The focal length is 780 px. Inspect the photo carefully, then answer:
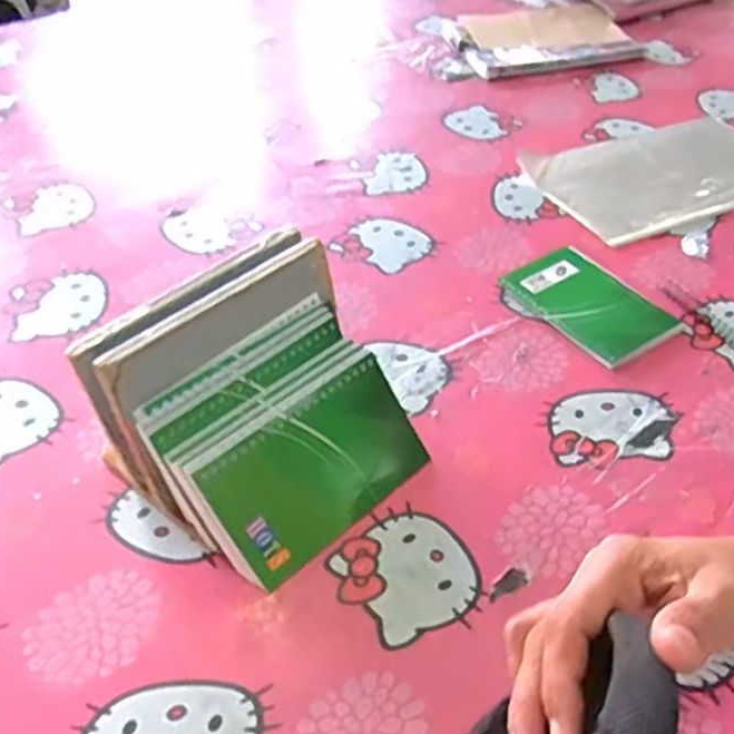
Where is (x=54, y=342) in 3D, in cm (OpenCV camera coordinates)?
(-22.3, -1.5, 62.5)

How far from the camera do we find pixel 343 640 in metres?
0.412

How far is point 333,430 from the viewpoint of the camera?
1.536 ft

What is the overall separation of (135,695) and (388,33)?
0.902m

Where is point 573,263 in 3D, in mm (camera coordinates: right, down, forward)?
(173, -86, 640)

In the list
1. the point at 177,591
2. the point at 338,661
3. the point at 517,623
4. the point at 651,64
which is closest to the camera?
the point at 517,623

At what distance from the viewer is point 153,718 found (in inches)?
15.56

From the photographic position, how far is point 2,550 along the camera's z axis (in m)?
0.483

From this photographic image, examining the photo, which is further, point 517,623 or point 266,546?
point 266,546

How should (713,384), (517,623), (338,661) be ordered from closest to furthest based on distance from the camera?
(517,623), (338,661), (713,384)

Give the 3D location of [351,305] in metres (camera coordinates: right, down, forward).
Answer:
(-0.008, -0.046, 0.628)

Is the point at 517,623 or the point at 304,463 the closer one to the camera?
the point at 517,623

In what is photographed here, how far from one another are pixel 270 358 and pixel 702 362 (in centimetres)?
30.8

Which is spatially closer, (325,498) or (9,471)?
(325,498)

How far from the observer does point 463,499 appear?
47.5cm

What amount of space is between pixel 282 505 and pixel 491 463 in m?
0.136

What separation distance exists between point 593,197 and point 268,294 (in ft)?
1.244

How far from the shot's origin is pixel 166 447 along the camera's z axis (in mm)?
432

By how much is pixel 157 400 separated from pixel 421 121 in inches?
21.05

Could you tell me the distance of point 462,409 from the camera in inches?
20.96

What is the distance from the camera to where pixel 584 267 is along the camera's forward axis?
2.079 ft

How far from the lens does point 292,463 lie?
0.454 m

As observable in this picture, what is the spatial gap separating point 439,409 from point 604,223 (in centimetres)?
27.4
